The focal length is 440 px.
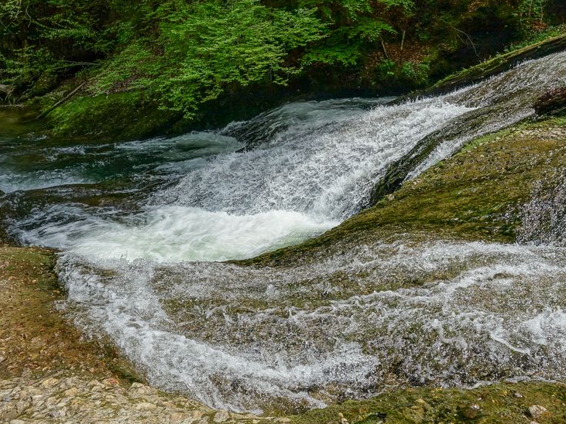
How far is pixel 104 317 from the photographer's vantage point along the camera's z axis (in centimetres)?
401

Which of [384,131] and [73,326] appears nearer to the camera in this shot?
[73,326]

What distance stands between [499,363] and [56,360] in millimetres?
3177

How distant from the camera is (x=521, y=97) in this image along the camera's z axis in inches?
261

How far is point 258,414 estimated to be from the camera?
9.24 ft

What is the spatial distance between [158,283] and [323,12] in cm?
993

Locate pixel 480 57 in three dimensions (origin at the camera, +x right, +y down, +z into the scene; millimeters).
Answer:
(5188, -4052, 11287)

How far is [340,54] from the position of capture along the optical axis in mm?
11468

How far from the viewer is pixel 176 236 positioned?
23.1ft

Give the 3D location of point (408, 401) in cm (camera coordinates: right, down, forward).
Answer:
(74, 111, 252)

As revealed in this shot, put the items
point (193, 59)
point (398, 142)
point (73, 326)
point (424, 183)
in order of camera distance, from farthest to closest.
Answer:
point (193, 59) > point (398, 142) > point (424, 183) > point (73, 326)

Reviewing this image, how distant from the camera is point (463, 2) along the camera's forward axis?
1185 centimetres

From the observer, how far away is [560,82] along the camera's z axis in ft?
21.5

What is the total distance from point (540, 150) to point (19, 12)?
16.4m

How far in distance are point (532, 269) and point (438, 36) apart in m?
10.1

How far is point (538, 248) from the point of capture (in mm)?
3763

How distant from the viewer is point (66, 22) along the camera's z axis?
16.1 metres

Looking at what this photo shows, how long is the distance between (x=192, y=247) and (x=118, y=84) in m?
9.33

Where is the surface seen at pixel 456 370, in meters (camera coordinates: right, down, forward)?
(1.13, 1.03, 2.78)

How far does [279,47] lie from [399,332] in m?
7.81

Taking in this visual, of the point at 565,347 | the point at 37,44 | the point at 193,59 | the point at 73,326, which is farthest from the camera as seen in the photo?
the point at 37,44

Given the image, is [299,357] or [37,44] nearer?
[299,357]

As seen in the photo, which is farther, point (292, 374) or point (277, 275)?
point (277, 275)
